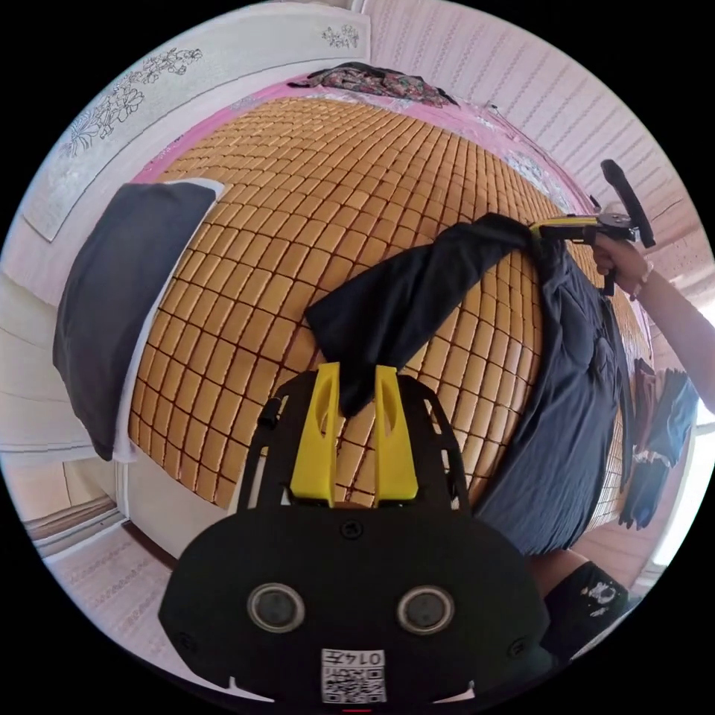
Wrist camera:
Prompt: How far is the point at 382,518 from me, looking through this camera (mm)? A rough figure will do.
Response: approx. 48 millimeters

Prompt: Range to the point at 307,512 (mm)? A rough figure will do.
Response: approx. 48 millimeters

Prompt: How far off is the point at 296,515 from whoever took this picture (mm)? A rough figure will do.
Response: approx. 47 millimeters

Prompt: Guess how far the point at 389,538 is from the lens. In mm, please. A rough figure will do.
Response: approx. 43 millimeters

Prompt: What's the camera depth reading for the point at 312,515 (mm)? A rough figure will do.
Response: approx. 48 millimeters

